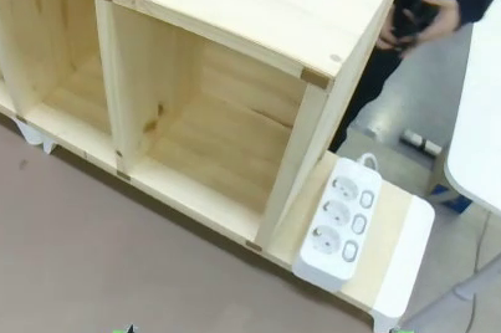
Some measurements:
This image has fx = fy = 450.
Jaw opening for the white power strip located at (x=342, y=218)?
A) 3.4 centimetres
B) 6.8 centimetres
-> B) 6.8 centimetres
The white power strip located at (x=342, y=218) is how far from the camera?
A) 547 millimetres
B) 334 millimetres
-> A) 547 millimetres
